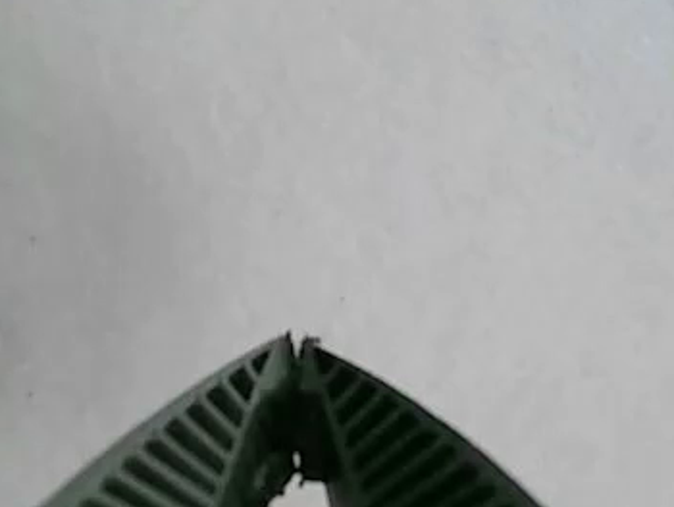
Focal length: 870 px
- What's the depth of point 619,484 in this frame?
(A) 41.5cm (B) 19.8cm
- B
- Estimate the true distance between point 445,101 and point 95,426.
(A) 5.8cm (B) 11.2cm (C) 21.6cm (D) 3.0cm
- B
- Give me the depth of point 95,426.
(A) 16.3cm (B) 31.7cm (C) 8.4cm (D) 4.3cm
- A
